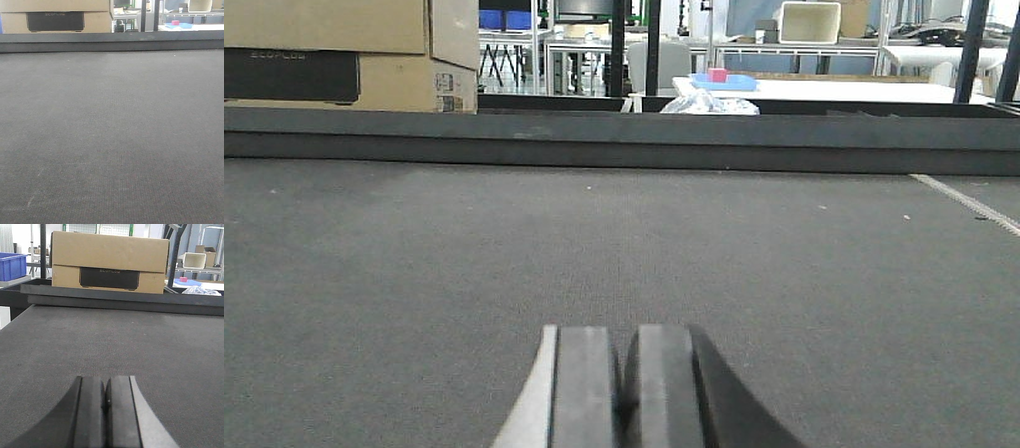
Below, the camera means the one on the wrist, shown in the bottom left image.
pixel (101, 289) distance from the large cardboard box at (109, 259):
4.7 inches
farthest of pixel (151, 271) and pixel (11, 336):
Pixel (151, 271)
the large cardboard box at (109, 259) z-depth:
34.8 inches
more distant of pixel (85, 389) / pixel (24, 275):
Pixel (24, 275)
pixel (101, 289) distance to camera:
35.9 inches
camera proximity pixel (151, 256) vs pixel (22, 268):
Pixel (151, 256)
